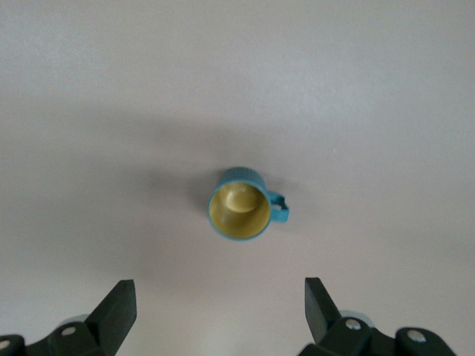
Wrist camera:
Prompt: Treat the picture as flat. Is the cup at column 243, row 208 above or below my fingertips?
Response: above

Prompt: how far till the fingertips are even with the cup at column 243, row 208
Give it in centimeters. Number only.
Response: 28.0

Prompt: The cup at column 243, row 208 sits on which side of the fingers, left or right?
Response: right

